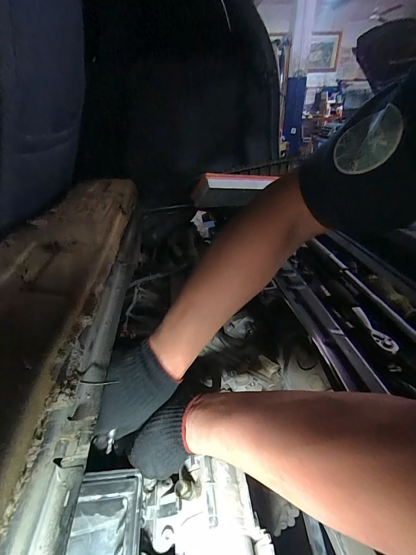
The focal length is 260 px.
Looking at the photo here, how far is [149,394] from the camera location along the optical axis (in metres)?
0.32

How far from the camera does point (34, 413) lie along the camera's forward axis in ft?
0.58

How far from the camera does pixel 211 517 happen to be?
277mm

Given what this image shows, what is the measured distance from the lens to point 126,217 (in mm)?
524

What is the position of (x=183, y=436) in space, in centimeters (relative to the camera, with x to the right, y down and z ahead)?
(-2.6, 17.1, 28.4)

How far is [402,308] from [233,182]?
1.437 feet

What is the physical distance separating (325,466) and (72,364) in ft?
0.75

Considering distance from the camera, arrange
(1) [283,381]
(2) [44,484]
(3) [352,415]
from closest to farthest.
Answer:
(3) [352,415] < (2) [44,484] < (1) [283,381]

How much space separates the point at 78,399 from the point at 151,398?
80mm

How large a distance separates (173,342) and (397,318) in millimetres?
300

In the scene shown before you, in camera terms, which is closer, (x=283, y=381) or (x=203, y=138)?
(x=283, y=381)

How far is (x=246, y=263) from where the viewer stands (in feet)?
0.97

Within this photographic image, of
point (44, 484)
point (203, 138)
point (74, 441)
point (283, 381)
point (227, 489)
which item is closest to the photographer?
point (44, 484)

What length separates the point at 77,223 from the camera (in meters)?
0.42

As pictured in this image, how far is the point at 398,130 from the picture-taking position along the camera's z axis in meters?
0.21

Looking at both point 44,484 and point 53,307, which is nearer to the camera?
point 44,484

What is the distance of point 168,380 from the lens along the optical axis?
0.32 metres

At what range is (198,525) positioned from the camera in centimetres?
28.3

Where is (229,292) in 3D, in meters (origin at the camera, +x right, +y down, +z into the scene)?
(0.025, 0.018, 0.309)

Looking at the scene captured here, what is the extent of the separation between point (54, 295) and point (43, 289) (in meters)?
0.02

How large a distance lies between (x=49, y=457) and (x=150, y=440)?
4.18 inches

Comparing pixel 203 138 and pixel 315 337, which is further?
pixel 203 138

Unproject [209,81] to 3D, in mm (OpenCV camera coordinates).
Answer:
(3, -436, 587)
